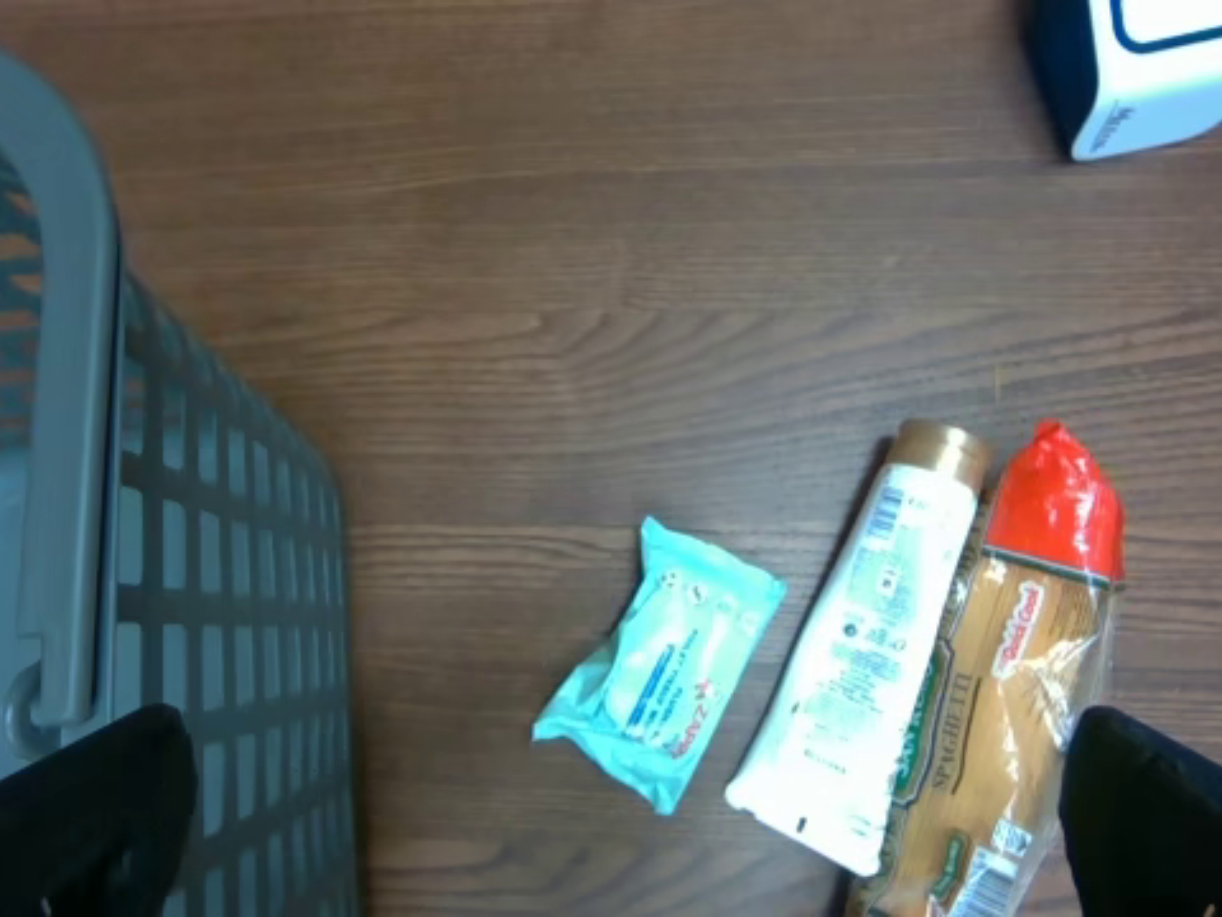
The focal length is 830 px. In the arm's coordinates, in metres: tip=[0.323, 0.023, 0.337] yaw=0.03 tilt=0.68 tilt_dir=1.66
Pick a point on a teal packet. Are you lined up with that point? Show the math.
Teal packet: pixel (637, 704)
Where the gripper would land if it went straight down: (640, 675)
Error right in the image ≈ -0.001 m
Error up in the image ≈ -0.014 m
Image right, in the arm's axes = (cos(yaw), sin(yaw)) = (cos(0.03), sin(0.03)) = (1.000, 0.030)
Image up, in the arm's axes = (-sin(yaw), cos(yaw)) = (-0.030, 1.000)
Move = error right * image right + error up * image up = -0.001 * (1.000, 0.030) + (-0.014) * (-0.030, 1.000) = (-0.001, -0.014) m
Goal = tip + move = (0.323, 0.023) + (-0.001, -0.014) = (0.322, 0.009) m
Distance to move = sqrt((-0.001)^2 + (-0.014)^2) = 0.014 m
Lined up (within 0.02 m)? 0.014 < 0.02, so yes
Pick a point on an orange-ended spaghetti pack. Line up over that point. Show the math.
Orange-ended spaghetti pack: pixel (1022, 650)
Where the gripper would land if it went straight down: (640, 675)
Error right in the image ≈ 0.174 m
Error up in the image ≈ 0.013 m
Image right, in the arm's axes = (cos(yaw), sin(yaw)) = (cos(0.03), sin(0.03)) = (1.000, 0.030)
Image up, in the arm's axes = (-sin(yaw), cos(yaw)) = (-0.030, 1.000)
Move = error right * image right + error up * image up = 0.174 * (1.000, 0.030) + 0.013 * (-0.030, 1.000) = (0.174, 0.018) m
Goal = tip + move = (0.323, 0.023) + (0.174, 0.018) = (0.497, 0.041) m
Distance to move = sqrt(0.174^2 + 0.018^2) = 0.175 m
Lined up already (within 0.02 m)? 0.175 >= 0.02, so no
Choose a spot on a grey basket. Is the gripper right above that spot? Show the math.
Grey basket: pixel (70, 561)
Where the gripper would land if it went straight down: (640, 675)
Error right in the image ≈ -0.114 m
Error up in the image ≈ 0.028 m
Image right, in the arm's axes = (cos(yaw), sin(yaw)) = (cos(0.03), sin(0.03)) = (1.000, 0.030)
Image up, in the arm's axes = (-sin(yaw), cos(yaw)) = (-0.030, 1.000)
Move = error right * image right + error up * image up = -0.114 * (1.000, 0.030) + 0.028 * (-0.030, 1.000) = (-0.115, 0.025) m
Goal = tip + move = (0.323, 0.023) + (-0.115, 0.025) = (0.208, 0.048) m
Distance to move = sqrt((-0.115)^2 + 0.025^2) = 0.118 m
Lined up (within 0.02 m)? 0.118 >= 0.02, so no
